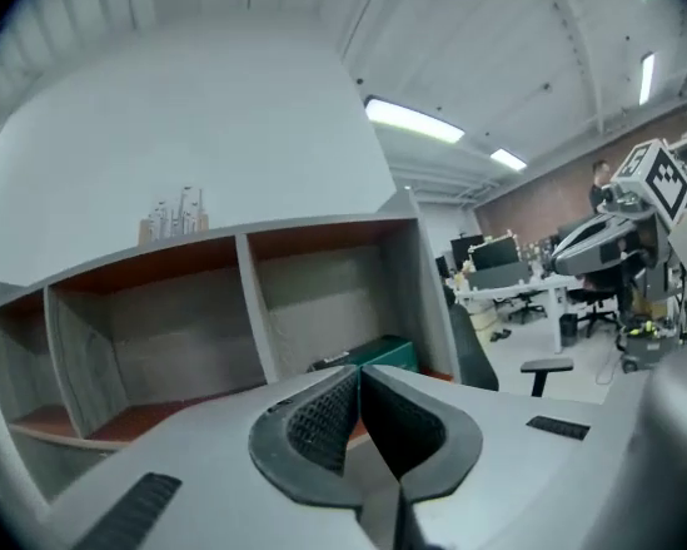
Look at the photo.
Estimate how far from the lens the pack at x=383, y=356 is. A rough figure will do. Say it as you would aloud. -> Twenty-eight centimetres.
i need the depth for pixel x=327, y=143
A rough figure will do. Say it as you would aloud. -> Forty-one centimetres.
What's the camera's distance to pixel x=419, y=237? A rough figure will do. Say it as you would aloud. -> Twenty-nine centimetres.
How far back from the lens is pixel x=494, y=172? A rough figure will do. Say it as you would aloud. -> Three hundred six centimetres.
